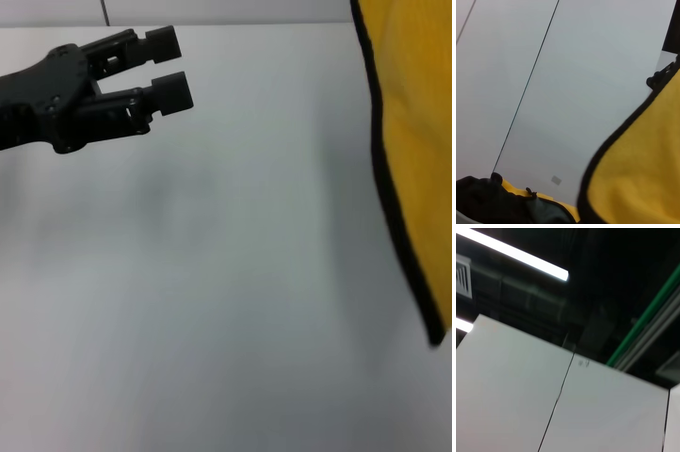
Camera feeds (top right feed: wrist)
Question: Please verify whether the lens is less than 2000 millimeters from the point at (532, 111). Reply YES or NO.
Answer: YES.

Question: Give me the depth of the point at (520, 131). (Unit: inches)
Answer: 35.2 inches.

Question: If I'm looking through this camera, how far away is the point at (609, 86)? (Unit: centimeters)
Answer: 92.4 centimeters.

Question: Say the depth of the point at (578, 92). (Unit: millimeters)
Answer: 920 millimeters.

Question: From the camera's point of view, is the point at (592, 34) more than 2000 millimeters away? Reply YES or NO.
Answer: NO.

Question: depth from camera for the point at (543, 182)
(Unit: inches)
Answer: 34.7 inches.

